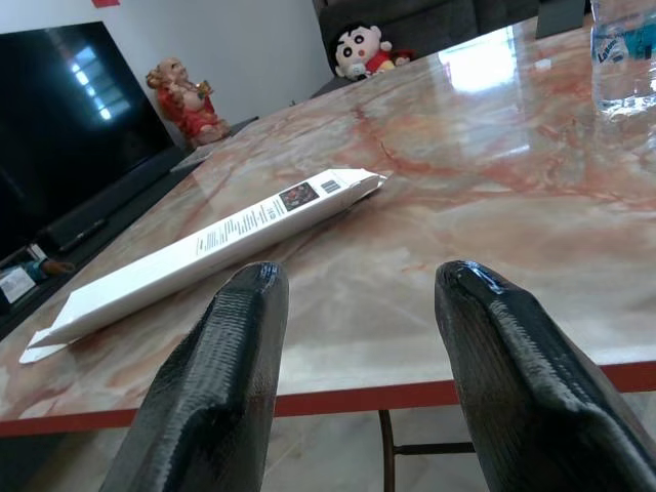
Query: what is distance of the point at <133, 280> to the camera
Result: 329 mm
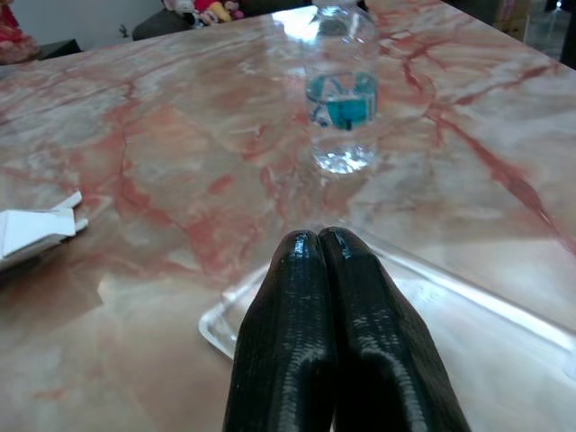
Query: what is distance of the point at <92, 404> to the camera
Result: 179 mm
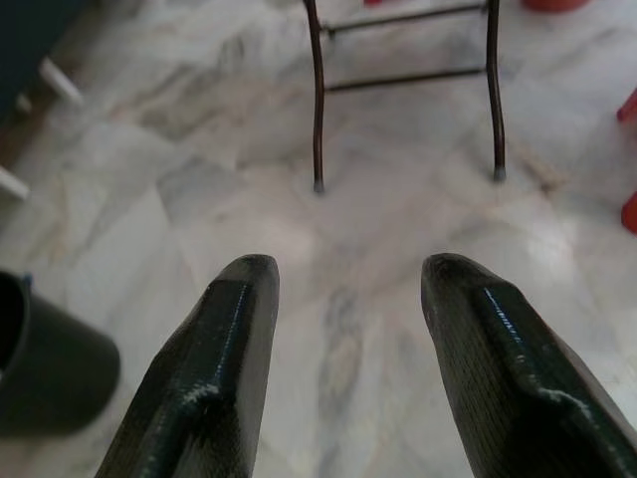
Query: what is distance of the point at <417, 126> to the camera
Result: 1019 mm
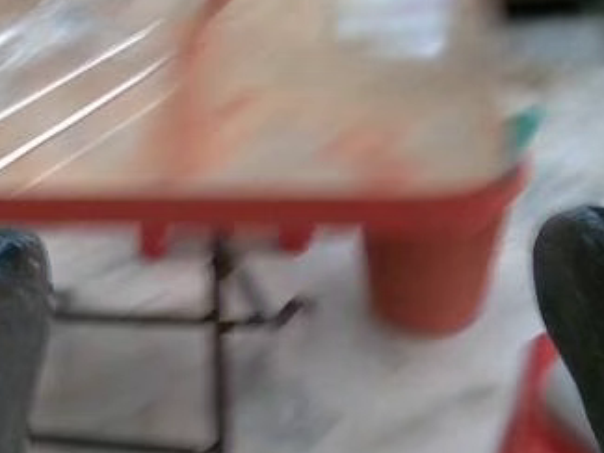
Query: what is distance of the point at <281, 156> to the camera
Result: 287 mm
